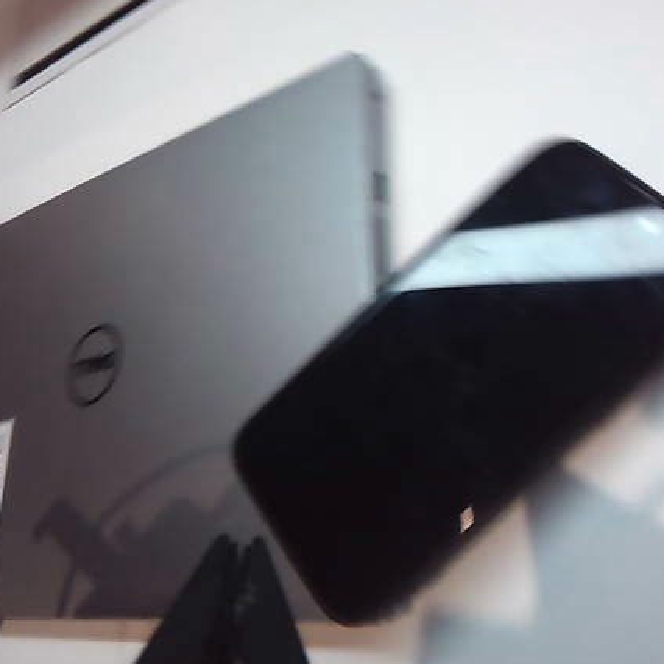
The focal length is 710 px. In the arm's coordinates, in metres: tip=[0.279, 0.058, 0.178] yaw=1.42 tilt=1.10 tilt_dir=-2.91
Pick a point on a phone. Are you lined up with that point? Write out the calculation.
Phone: pixel (487, 373)
Spot straight below the gripper: (589, 599)
Error right in the image ≈ -0.016 m
Error up in the image ≈ 0.063 m
Image right, in the arm's axes = (cos(yaw), sin(yaw)) = (cos(1.42), sin(1.42)) = (0.150, 0.989)
Image up, in the arm's axes = (-sin(yaw), cos(yaw)) = (-0.989, 0.150)
Move = error right × image right + error up × image up = -0.016 × (0.150, 0.989) + 0.063 × (-0.989, 0.150) = (-0.065, -0.006) m
Goal = tip + move = (0.279, 0.058) + (-0.065, -0.006) = (0.214, 0.052) m
Length of the move = √((-0.065)² + (-0.006)²) = 0.065 m
Lined up (within 0.02 m)? 0.065 ≥ 0.02, so no
